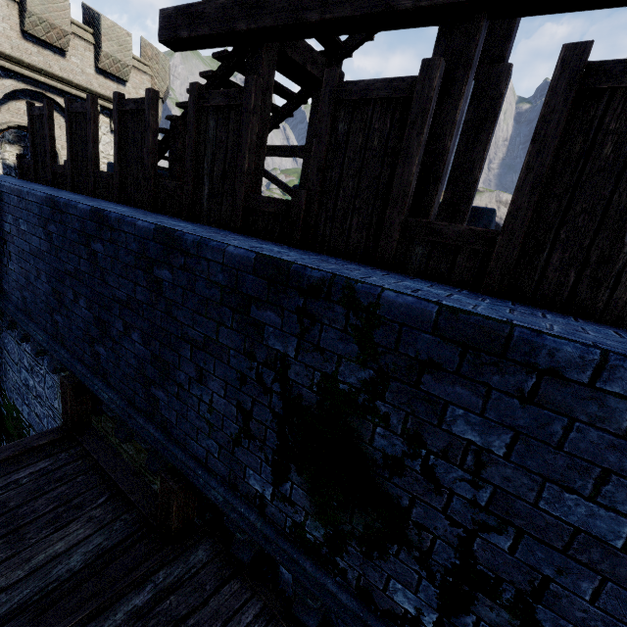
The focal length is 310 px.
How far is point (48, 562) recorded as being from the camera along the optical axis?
3.71 meters

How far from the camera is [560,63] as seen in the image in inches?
81.8

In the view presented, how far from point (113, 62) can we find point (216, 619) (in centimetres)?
1873

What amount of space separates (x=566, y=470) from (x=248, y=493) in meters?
2.66

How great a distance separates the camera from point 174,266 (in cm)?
325

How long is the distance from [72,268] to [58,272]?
1.96 feet

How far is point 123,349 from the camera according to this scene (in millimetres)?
4148

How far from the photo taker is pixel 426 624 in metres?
2.22

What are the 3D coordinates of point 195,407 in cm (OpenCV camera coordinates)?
(-129, 102, 342)

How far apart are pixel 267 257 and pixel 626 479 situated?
2.49 metres

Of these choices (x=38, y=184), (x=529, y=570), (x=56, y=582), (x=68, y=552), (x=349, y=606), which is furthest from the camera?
(x=38, y=184)

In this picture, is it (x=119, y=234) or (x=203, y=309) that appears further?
(x=119, y=234)

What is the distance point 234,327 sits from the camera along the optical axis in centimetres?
288

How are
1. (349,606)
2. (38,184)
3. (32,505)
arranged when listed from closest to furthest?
(349,606), (32,505), (38,184)

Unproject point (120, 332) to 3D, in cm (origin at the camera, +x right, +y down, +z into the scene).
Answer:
(-253, 25, 412)

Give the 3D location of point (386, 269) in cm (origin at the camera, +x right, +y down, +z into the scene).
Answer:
(69, -41, 295)

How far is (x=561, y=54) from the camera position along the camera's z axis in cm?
207

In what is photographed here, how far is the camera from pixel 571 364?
1.54m

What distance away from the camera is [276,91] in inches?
214

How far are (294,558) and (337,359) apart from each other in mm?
1953

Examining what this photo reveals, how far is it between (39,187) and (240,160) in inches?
194

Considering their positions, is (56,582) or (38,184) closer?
(56,582)

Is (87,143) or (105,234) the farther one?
(87,143)
